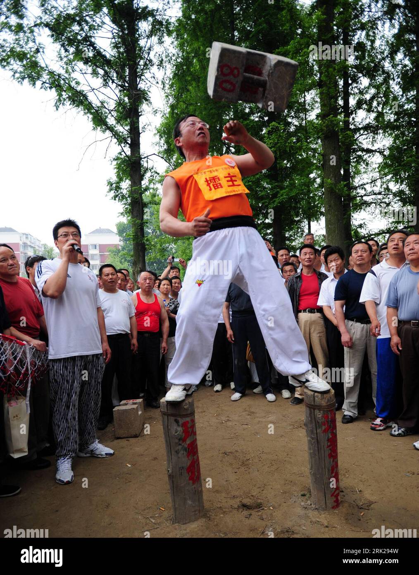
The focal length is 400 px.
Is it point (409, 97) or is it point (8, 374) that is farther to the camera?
point (409, 97)

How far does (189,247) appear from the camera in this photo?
2028 centimetres

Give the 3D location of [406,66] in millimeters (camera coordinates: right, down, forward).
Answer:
(5741, -6426, 11500)

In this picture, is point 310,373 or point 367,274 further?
point 367,274

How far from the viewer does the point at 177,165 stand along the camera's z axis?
15227mm

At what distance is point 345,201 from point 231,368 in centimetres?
778

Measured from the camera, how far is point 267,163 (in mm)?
3180

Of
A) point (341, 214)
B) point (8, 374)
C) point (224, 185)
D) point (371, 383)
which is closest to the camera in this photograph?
point (224, 185)

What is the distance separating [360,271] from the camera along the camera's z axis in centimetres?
536

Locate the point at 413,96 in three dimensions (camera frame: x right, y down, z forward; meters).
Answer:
(5.75, -5.38, 11.15)

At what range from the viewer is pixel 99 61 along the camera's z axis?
11.9 meters

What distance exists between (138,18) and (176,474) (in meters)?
13.7

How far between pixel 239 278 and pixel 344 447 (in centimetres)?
262

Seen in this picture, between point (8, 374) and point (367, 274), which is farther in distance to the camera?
point (367, 274)

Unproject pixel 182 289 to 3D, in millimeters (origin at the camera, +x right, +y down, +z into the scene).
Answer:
(-206, 14, 3002)

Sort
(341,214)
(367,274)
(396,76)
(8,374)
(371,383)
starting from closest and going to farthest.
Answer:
1. (8,374)
2. (367,274)
3. (371,383)
4. (341,214)
5. (396,76)

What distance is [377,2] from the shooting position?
36.1 feet

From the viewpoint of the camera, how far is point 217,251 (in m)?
2.88

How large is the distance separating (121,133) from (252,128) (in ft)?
14.3

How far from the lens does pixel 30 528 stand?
9.92 ft

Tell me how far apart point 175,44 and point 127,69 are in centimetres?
320

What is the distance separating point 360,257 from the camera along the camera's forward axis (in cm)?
529

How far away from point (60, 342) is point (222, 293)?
2.10 meters
